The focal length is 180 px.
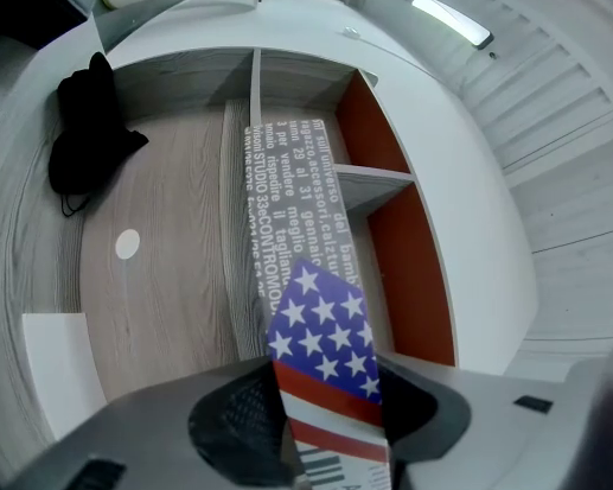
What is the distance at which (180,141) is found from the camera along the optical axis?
0.30 m

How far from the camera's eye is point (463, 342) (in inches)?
14.05

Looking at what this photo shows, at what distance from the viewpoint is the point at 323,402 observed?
0.07m

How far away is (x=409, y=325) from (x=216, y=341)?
0.31 meters

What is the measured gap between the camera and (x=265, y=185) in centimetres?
10.1

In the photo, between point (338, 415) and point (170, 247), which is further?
point (170, 247)

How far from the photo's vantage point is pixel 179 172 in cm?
28.4

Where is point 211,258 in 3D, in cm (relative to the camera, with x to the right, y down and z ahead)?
(-14.4, 1.8, 25.9)

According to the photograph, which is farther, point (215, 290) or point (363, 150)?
point (363, 150)

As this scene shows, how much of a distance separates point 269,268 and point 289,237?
1.9cm

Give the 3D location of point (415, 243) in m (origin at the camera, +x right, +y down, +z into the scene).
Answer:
(0.163, -0.004, 0.239)

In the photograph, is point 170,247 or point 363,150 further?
point 363,150

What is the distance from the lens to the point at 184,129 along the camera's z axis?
30.7 centimetres

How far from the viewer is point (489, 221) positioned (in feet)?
1.87

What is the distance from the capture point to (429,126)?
2.046ft

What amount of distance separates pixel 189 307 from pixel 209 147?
0.939 feet

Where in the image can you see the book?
(318, 348)

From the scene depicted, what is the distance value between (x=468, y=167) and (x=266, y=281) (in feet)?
3.47
